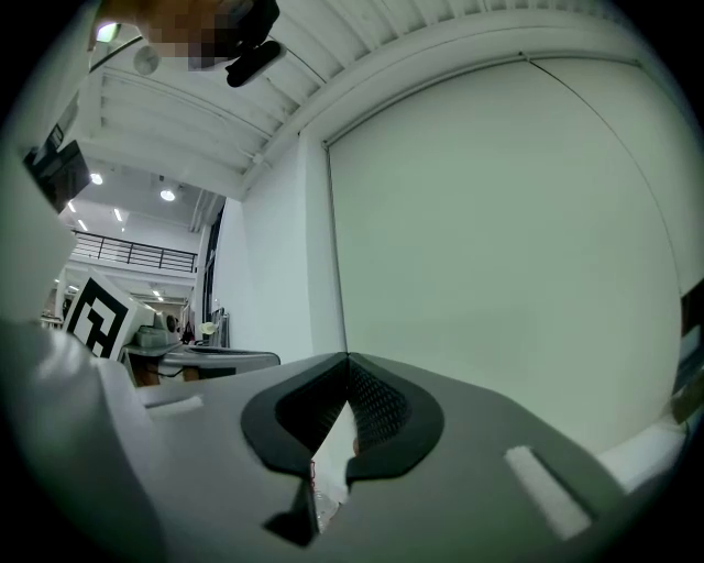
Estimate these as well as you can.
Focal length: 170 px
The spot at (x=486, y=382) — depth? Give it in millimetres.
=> Around 419 mm.
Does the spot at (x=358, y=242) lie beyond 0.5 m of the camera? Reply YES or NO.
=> YES
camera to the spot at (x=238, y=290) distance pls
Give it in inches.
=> 47.6 in.
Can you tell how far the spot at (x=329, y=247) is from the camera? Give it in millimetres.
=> The depth is 859 mm.
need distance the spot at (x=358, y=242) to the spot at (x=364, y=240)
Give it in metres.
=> approx 0.037 m
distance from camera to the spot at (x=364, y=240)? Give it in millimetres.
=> Close to 789 mm.
